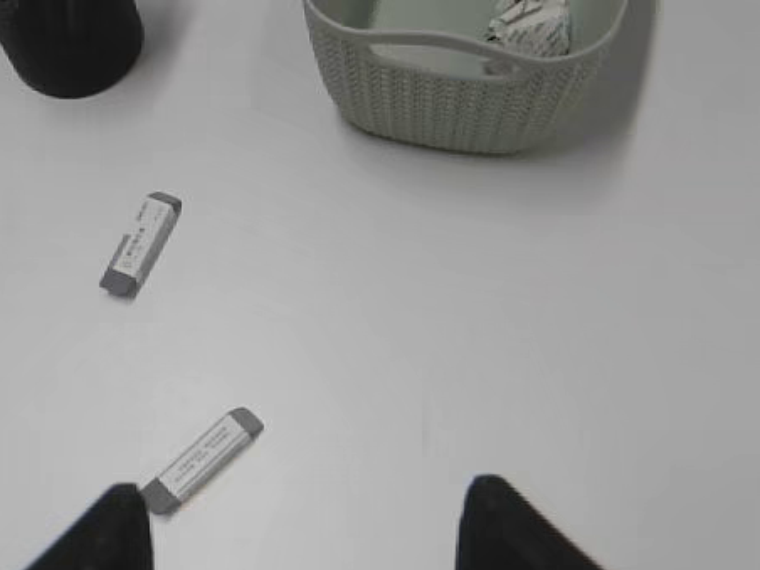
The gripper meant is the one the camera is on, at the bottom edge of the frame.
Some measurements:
left-right and up-down from the gripper's centerline to the basket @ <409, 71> = 5.0 centimetres right; 4.3 centimetres up.
fingertips nearer the bottle or the eraser @ <137, 253> = The eraser.
